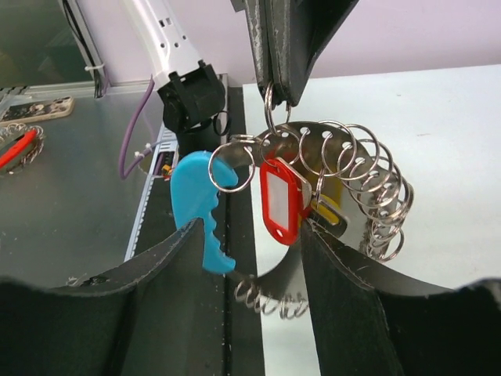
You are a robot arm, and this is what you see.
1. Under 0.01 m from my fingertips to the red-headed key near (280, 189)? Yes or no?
no
